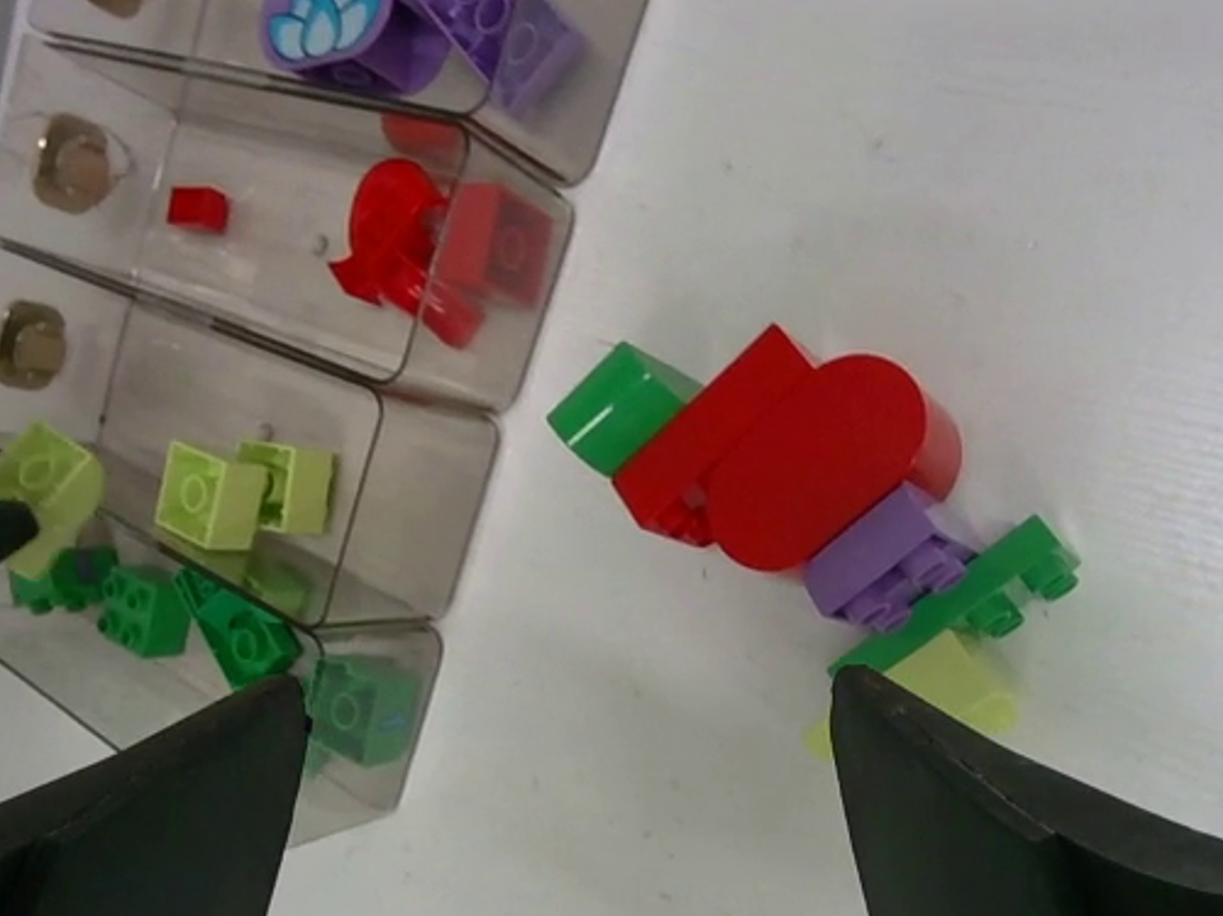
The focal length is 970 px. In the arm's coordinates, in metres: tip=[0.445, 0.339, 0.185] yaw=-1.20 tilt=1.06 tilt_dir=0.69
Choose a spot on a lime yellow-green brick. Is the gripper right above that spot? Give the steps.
Lime yellow-green brick: at (45, 472)
Going straight down, the gripper lands at: (839, 677)
Gap right in the image ~ -0.245 m
Gap up in the image ~ 0.072 m
Image right, in the arm's axes = (cos(yaw), sin(yaw)) = (cos(-1.20), sin(-1.20)) = (0.362, -0.932)
Image up, in the arm's axes = (-sin(yaw), cos(yaw)) = (0.932, 0.362)
Move = gap right * image right + gap up * image up = -0.245 * (0.362, -0.932) + 0.072 * (0.932, 0.362) = (-0.022, 0.254) m
Goal = tip + move = (0.445, 0.339) + (-0.022, 0.254) = (0.423, 0.593) m
Length of the move = sqrt((-0.022)**2 + 0.254**2) = 0.255 m
Lined up (within 0.02 m)? 0.255 >= 0.02, so no
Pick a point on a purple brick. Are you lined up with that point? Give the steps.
Purple brick: at (901, 553)
Going straight down, the gripper lands at: (839, 677)
Gap right in the image ~ 0.033 m
Gap up in the image ~ 0.028 m
Image right, in the arm's axes = (cos(yaw), sin(yaw)) = (cos(-1.20), sin(-1.20)) = (0.362, -0.932)
Image up, in the arm's axes = (-sin(yaw), cos(yaw)) = (0.932, 0.362)
Move = gap right * image right + gap up * image up = 0.033 * (0.362, -0.932) + 0.028 * (0.932, 0.362) = (0.038, -0.021) m
Goal = tip + move = (0.445, 0.339) + (0.038, -0.021) = (0.483, 0.318) m
Length of the move = sqrt(0.038**2 + (-0.021)**2) = 0.043 m
Lined up (within 0.02 m)? 0.043 >= 0.02, so no
